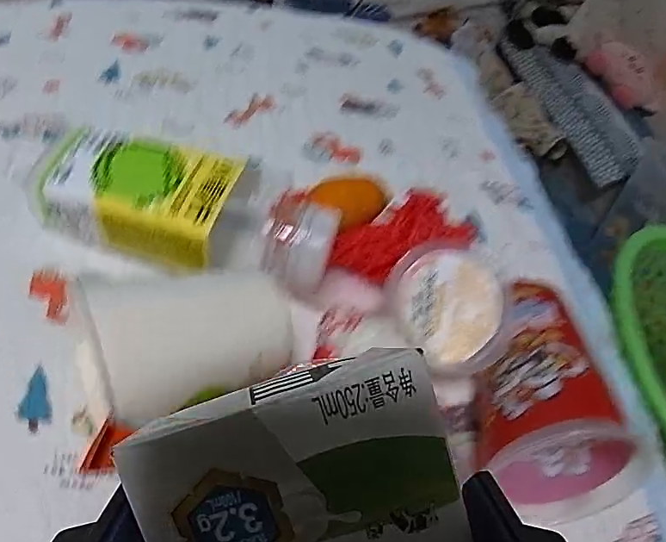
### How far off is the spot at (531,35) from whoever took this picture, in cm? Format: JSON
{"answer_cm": 122.2}

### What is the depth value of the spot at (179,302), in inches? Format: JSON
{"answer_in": 7.9}

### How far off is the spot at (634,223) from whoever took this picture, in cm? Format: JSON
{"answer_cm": 88.7}

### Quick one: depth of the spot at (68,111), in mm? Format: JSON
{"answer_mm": 344}

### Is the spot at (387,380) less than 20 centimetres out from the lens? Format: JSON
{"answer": true}

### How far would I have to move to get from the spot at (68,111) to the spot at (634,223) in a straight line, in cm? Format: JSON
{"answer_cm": 93.4}

